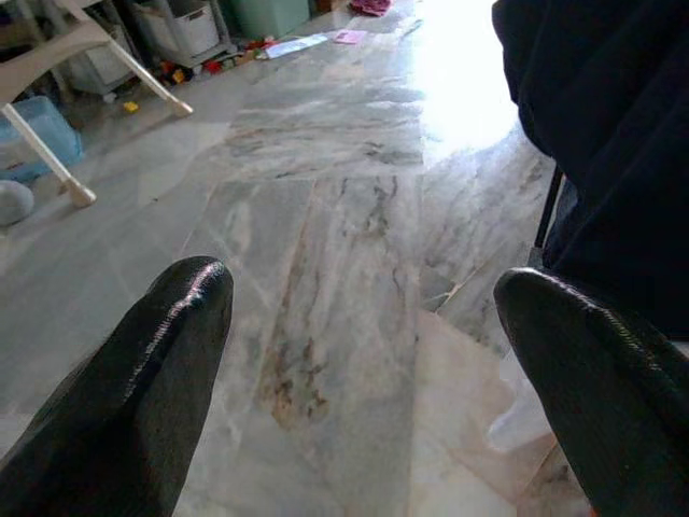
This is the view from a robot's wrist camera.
Give me the depth of the surface at (x=211, y=489). I need it in cm. Roughly is fine. Number only. Answer: 73
Find the distance between the surface at (x=411, y=470) and the camera. I need it in cm. Roughly is fine. Number only. Answer: 71
Is the distance from the camera to the surface at (x=261, y=480) greater than the distance to the surface at (x=250, y=236)? (Y/N) Answer: N
